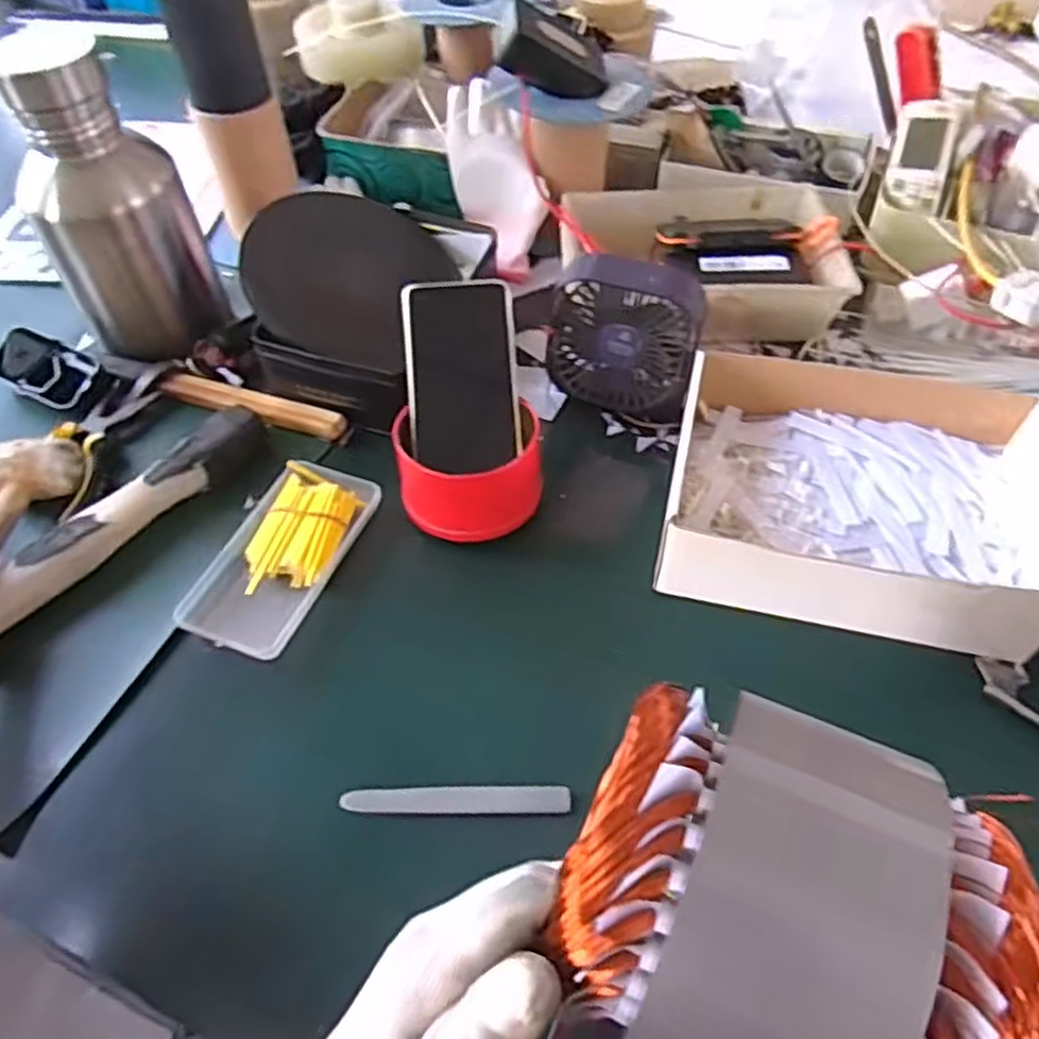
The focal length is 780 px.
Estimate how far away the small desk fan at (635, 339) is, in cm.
61.6
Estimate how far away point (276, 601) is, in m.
0.53
